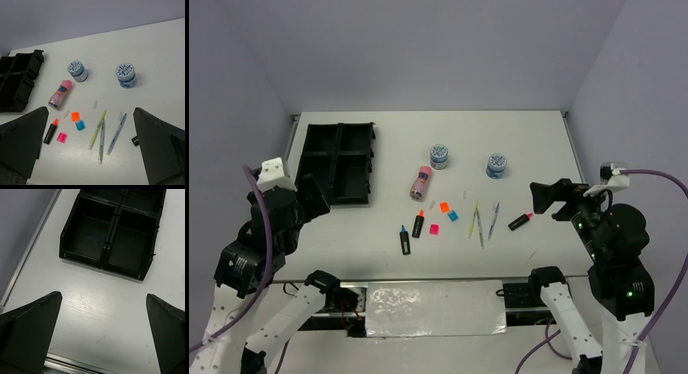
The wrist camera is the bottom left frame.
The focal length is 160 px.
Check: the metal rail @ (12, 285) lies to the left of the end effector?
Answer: yes
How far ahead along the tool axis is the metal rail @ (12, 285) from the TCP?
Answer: 0.178 meters forward.
